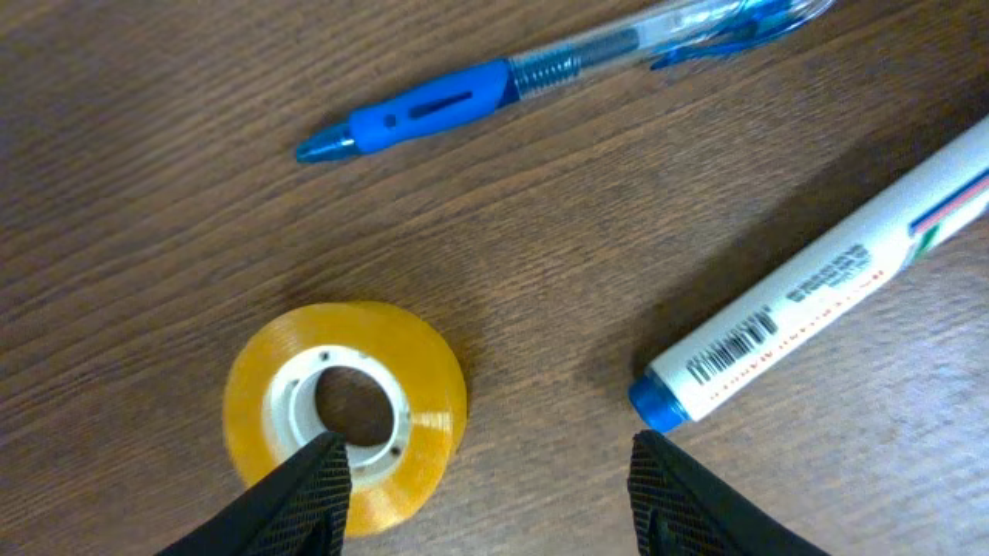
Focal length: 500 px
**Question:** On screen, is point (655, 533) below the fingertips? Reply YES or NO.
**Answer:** YES

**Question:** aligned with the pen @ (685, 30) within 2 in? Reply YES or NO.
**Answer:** NO

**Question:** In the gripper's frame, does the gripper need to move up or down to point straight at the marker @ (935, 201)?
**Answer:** up

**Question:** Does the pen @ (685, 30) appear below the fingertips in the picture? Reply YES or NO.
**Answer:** NO

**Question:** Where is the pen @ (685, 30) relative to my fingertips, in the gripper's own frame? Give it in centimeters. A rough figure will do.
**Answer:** right: 4 cm / up: 7 cm / forward: 6 cm

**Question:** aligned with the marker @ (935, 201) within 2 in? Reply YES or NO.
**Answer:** NO

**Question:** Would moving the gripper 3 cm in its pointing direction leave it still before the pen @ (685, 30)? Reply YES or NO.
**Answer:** YES

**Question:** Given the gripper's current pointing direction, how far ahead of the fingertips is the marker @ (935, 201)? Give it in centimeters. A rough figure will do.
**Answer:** approx. 3 cm

